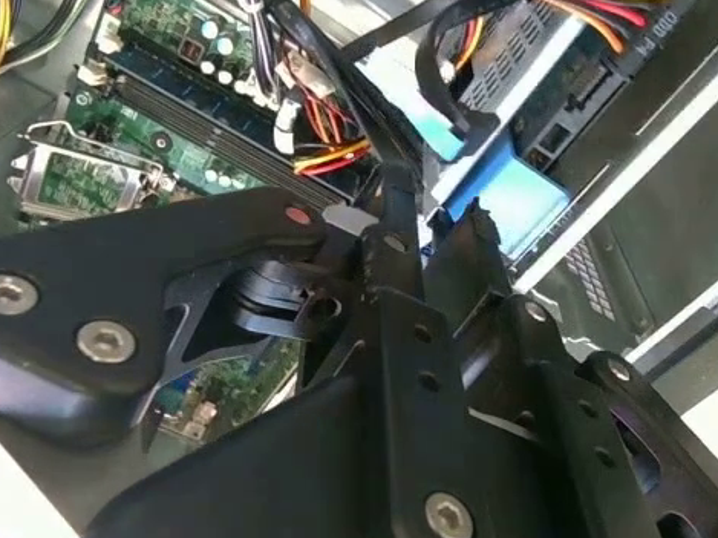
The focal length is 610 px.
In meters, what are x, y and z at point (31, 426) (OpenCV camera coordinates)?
(-0.035, 0.017, 0.067)

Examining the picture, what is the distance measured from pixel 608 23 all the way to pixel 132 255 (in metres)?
0.122

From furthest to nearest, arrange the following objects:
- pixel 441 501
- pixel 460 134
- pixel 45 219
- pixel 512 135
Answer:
1. pixel 45 219
2. pixel 512 135
3. pixel 460 134
4. pixel 441 501

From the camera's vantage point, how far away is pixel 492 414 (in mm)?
102

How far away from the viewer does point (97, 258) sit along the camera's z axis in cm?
8.1

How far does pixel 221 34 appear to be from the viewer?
288mm

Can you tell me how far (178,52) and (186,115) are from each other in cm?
3.0

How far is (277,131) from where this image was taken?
25.2 centimetres

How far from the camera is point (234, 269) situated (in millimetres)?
97

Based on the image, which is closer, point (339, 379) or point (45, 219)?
point (339, 379)

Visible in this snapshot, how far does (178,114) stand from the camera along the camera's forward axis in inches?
11.70

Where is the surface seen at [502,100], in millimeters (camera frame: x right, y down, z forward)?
(40, -47, 167)

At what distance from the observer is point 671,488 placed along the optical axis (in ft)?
0.311

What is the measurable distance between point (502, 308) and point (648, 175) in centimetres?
18.5

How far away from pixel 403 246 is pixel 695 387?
4.80 inches

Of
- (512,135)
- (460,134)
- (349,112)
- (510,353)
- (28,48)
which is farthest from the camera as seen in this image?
(28,48)

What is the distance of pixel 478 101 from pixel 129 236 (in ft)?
0.456

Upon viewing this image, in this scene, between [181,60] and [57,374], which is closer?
[57,374]

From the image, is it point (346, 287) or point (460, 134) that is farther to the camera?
point (460, 134)

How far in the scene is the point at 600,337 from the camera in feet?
0.670

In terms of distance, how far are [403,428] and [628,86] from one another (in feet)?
0.410

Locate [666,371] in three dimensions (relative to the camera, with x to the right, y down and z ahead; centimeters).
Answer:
(9.4, 3.1, 18.2)

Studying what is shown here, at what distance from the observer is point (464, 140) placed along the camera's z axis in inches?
5.68
